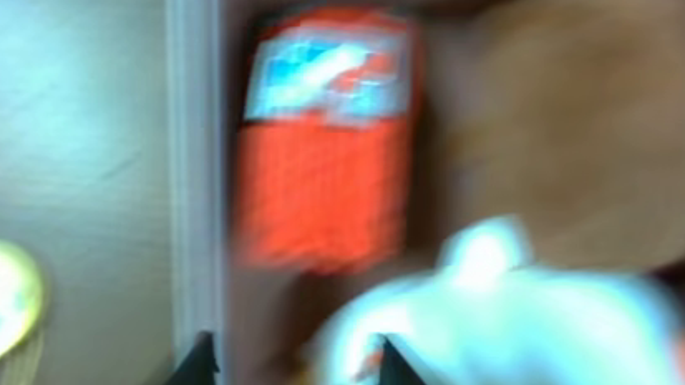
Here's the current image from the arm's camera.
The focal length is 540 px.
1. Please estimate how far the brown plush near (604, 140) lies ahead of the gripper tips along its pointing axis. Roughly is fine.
Approximately 77 millimeters
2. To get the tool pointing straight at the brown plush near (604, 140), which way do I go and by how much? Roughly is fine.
92 millimeters to the right, 9 millimeters up
